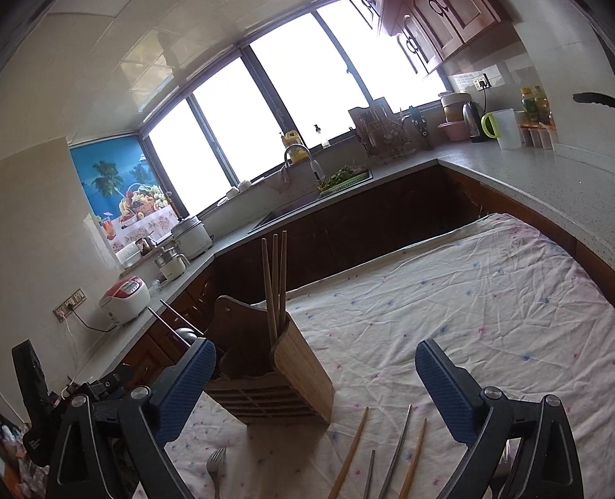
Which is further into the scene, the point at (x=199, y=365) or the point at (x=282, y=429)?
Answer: Depth comparison of the point at (x=199, y=365) and the point at (x=282, y=429): the farther is the point at (x=282, y=429).
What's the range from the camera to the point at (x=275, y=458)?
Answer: The depth of the point at (x=275, y=458) is 23.1 cm.
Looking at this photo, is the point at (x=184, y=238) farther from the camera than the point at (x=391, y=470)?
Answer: yep
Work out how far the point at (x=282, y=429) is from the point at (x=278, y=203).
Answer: The Euclidean distance from the point at (x=282, y=429) to the point at (x=278, y=203) measures 172.5 cm.
